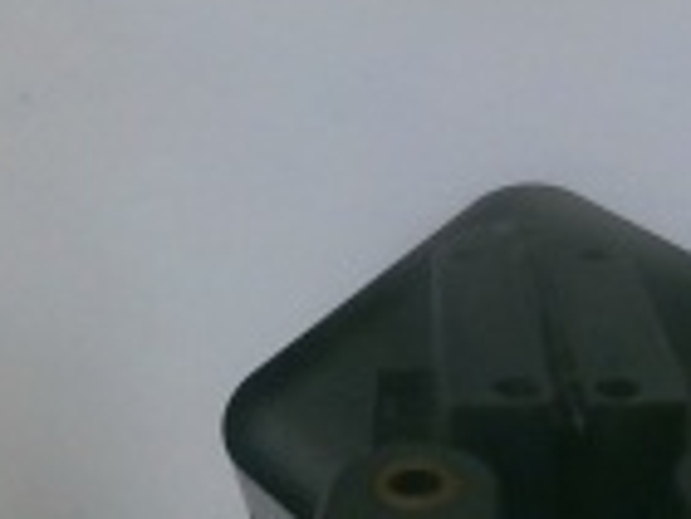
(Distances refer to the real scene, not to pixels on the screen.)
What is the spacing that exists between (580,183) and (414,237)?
0.040 metres

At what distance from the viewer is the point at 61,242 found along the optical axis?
24.4 centimetres

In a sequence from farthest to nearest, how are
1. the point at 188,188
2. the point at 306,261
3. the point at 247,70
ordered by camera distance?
the point at 247,70
the point at 188,188
the point at 306,261

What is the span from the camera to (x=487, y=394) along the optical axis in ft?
0.258

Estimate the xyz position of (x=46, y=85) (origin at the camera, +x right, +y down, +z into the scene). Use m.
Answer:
(-0.080, -0.047, 0.293)

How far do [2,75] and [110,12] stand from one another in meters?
0.038

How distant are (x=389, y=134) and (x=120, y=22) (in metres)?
0.101

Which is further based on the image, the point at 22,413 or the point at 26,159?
the point at 26,159

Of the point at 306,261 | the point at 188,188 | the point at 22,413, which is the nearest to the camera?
the point at 22,413

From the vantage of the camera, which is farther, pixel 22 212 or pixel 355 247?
pixel 22 212

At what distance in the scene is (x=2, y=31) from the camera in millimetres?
318

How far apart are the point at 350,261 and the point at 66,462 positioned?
69 millimetres

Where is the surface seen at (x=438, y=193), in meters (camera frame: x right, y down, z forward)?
(0.021, -0.015, 0.239)

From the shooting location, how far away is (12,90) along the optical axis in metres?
0.294

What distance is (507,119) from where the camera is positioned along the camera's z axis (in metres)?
0.255

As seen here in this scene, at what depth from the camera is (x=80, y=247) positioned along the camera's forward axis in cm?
24.2

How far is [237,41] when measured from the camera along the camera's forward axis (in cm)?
29.7

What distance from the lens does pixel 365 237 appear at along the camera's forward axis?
23.1 centimetres

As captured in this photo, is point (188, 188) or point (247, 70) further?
point (247, 70)

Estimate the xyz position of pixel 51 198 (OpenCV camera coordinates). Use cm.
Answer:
(-6.9, -1.5, 25.7)

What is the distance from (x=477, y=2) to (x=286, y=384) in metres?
0.196

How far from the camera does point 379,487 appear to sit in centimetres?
7.0

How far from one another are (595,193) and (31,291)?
0.406 ft
